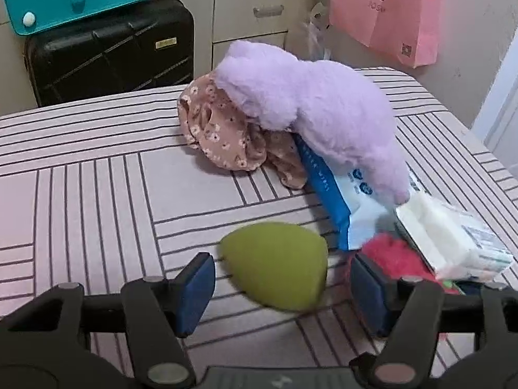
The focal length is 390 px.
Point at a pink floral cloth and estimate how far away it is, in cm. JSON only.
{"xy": [213, 125], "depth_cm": 21.6}
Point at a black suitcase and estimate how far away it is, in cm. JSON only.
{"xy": [141, 45], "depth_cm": 70.7}
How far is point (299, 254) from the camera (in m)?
0.173
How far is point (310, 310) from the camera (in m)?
0.185
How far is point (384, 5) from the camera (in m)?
0.813
